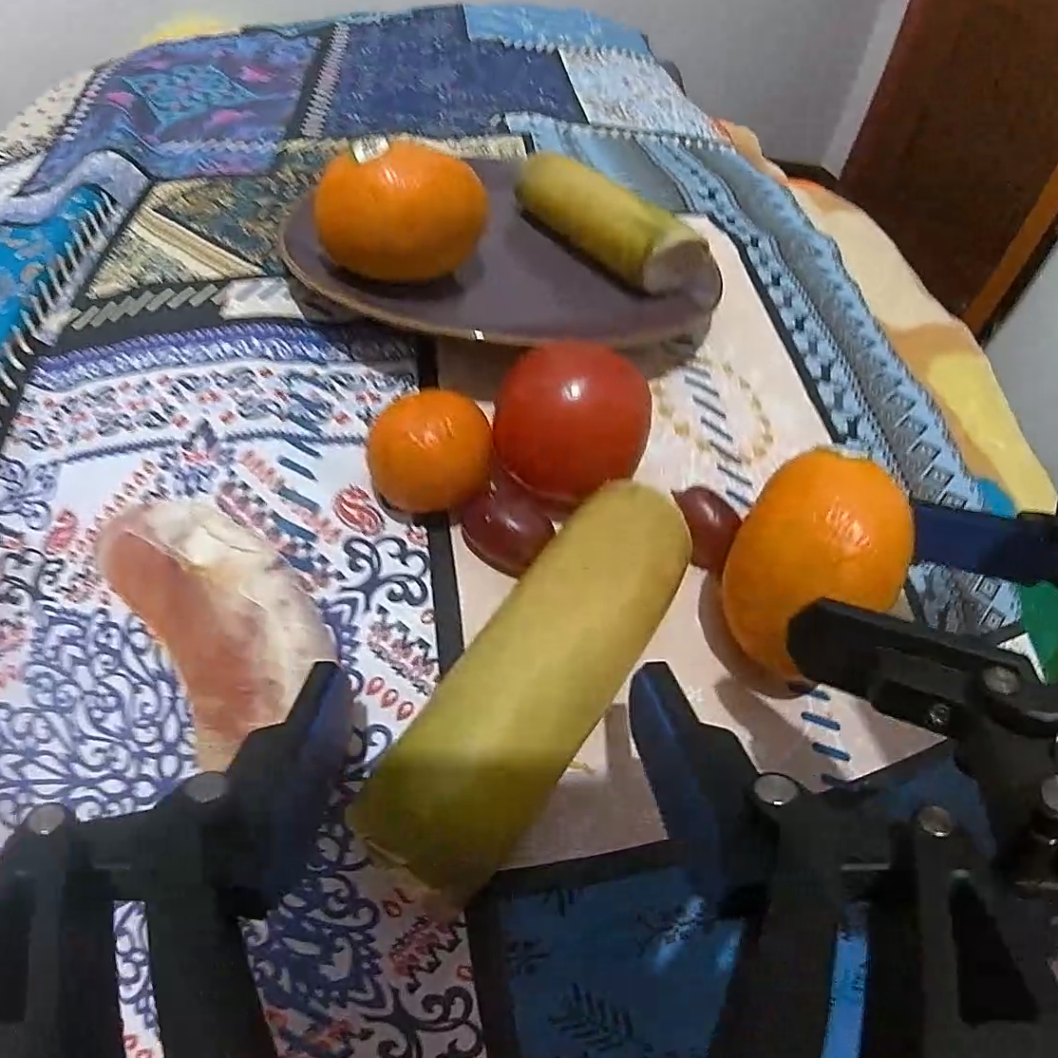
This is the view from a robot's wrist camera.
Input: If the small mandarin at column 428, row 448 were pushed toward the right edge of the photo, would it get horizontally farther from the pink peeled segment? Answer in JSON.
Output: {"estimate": "yes"}
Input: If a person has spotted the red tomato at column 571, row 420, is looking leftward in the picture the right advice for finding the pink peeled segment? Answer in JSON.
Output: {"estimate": "yes"}
